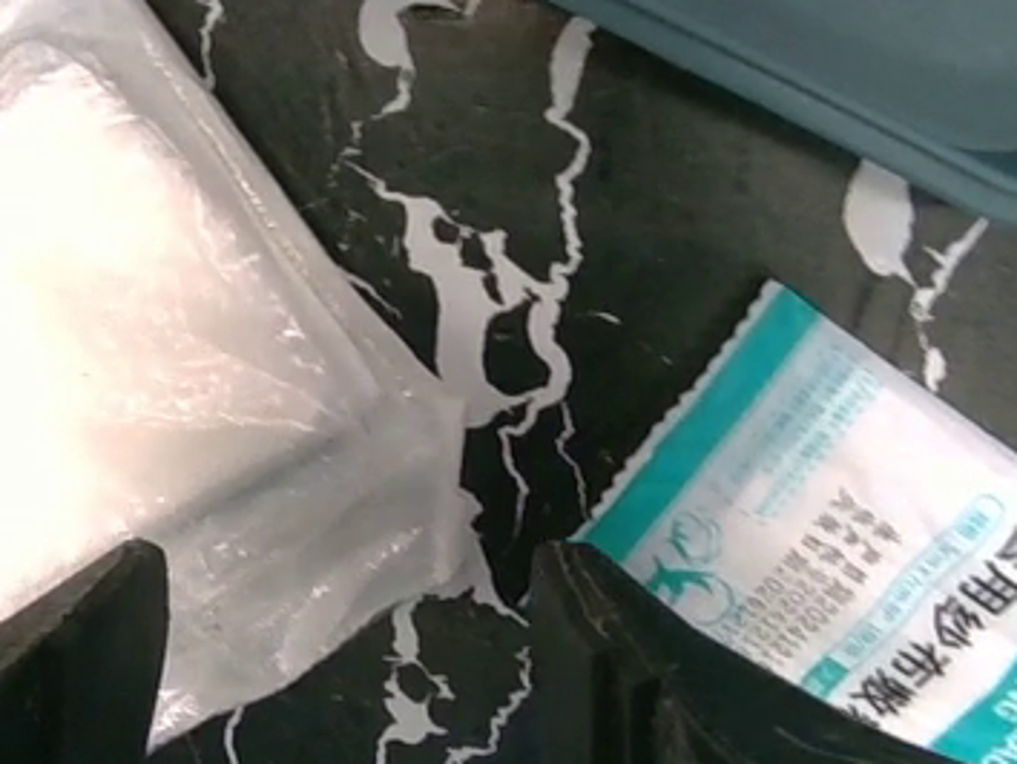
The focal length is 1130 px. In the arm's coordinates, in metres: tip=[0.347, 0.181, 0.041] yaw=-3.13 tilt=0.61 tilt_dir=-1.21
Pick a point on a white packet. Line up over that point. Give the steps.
White packet: at (817, 509)
Spot straight below the gripper: (388, 491)
Gap right in the image: about 0.063 m
Gap up in the image: about 0.003 m
Image right, in the arm's axes = (cos(yaw), sin(yaw)) = (cos(-3.13), sin(-3.13)) = (-1.000, -0.012)
Image up, in the arm's axes = (-sin(yaw), cos(yaw)) = (0.012, -1.000)
Move = gap right * image right + gap up * image up = 0.063 * (-1.000, -0.012) + 0.003 * (0.012, -1.000) = (-0.063, -0.004) m
Target = tip + move = (0.347, 0.181) + (-0.063, -0.004) = (0.284, 0.177) m
Length of the move = sqrt((-0.063)^2 + (-0.004)^2) = 0.063 m
Already lined up (within 0.02 m)? 0.063 >= 0.02, so no
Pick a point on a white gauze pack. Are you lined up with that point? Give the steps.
White gauze pack: at (38, 320)
Spot straight below the gripper: (388, 491)
Gap right in the image: about -0.045 m
Gap up in the image: about 0.029 m
Image right, in the arm's axes = (cos(yaw), sin(yaw)) = (cos(-3.13), sin(-3.13)) = (-1.000, -0.012)
Image up, in the arm's axes = (-sin(yaw), cos(yaw)) = (0.012, -1.000)
Move = gap right * image right + gap up * image up = -0.045 * (-1.000, -0.012) + 0.029 * (0.012, -1.000) = (0.045, -0.028) m
Target = tip + move = (0.347, 0.181) + (0.045, -0.028) = (0.392, 0.153) m
Length of the move = sqrt(0.045^2 + (-0.028)^2) = 0.053 m
Lined up (within 0.02 m)? 0.053 >= 0.02, so no
